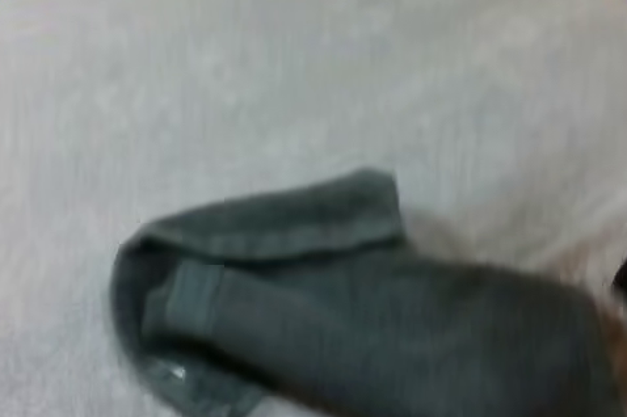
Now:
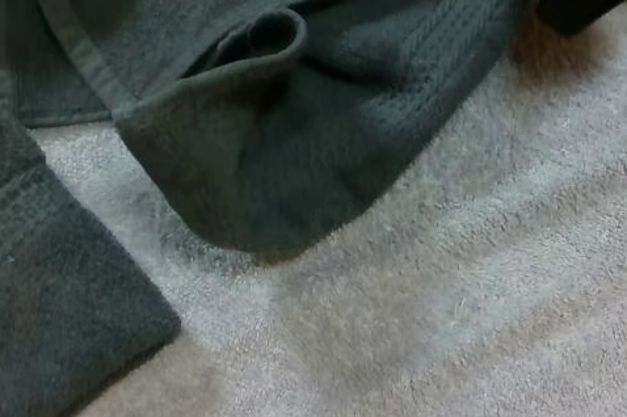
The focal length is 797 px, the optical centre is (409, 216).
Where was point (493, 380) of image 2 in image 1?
out of view
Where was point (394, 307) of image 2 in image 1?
out of view
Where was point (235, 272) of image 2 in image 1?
out of view
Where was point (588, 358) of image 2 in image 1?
out of view
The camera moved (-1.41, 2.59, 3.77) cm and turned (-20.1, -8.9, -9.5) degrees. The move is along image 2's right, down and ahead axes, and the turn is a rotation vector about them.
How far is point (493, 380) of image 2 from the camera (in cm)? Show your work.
Same point in image 1: out of view, so can't triangulate
Depth by eye ≈ 31.5 cm
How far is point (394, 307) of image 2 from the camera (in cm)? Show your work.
Same point in image 1: out of view, so can't triangulate
Depth by eye ≈ 31.7 cm
